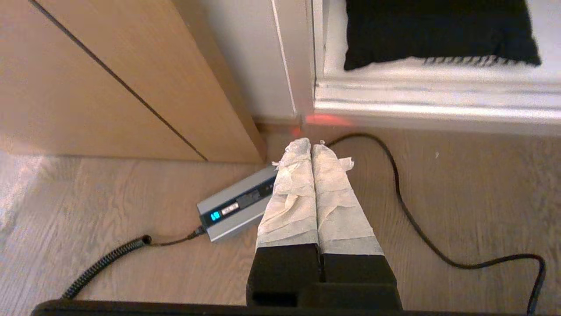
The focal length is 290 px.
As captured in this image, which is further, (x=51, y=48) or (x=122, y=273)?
(x=122, y=273)

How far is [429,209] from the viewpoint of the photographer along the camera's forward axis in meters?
0.675

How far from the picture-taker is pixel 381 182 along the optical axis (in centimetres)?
71.2

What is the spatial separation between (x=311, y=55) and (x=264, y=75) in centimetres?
10.7

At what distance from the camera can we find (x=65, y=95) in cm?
50.5

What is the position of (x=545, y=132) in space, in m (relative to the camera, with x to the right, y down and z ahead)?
(0.651, -0.071, 0.696)

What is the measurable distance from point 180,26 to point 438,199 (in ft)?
2.150

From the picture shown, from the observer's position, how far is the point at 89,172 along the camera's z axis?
0.837m

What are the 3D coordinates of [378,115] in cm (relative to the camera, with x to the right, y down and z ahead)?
(24.8, -11.6, 72.3)

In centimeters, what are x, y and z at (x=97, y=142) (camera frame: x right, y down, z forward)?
(-46.5, -4.7, 71.1)

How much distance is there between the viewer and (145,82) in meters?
0.447

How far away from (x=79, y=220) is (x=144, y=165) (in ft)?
0.768

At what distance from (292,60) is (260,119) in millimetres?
237

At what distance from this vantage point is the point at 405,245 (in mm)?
652

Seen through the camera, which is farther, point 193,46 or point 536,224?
point 536,224

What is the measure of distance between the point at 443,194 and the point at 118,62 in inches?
28.34

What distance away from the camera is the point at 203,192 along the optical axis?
30.20 inches

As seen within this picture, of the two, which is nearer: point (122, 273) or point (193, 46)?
point (193, 46)

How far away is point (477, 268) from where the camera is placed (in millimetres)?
618

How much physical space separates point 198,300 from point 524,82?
0.945 m

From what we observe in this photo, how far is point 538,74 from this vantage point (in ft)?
2.228
